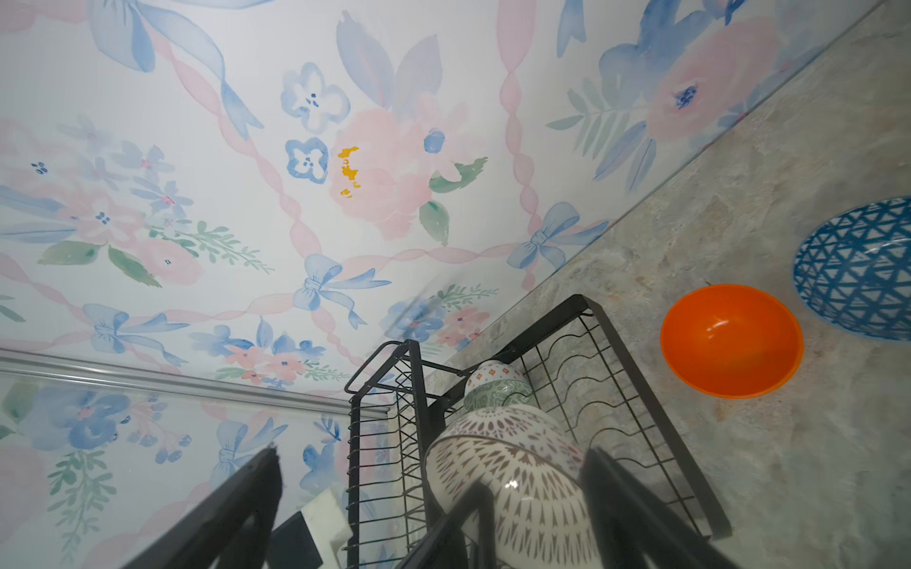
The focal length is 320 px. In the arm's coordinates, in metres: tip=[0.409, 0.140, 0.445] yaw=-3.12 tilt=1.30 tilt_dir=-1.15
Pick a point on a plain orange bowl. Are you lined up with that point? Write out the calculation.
Plain orange bowl: pixel (732, 338)
Spot straight below the gripper: (796, 508)
Error right in the picture ~ 0.027 m (measured parallel to the ground, though from here the point appears left of the landing spot)
Error up in the picture ~ 0.142 m
Picture right, in the arm's axes = (cos(yaw), sin(yaw)) = (cos(-3.12), sin(-3.12)) = (-1.000, -0.022)
Picture up, in the arm's axes = (-sin(yaw), cos(yaw)) = (0.022, -1.000)
Move = error right * picture right + error up * picture up = 0.027 * (-1.000, -0.022) + 0.142 * (0.022, -1.000) = (-0.024, -0.143) m
New position = tip + move = (0.409, 0.140) + (-0.024, -0.143) = (0.385, -0.003) m
Length of the move = sqrt((-0.024)**2 + (-0.143)**2) = 0.145 m
Lined up (within 0.02 m)? 0.145 >= 0.02, so no
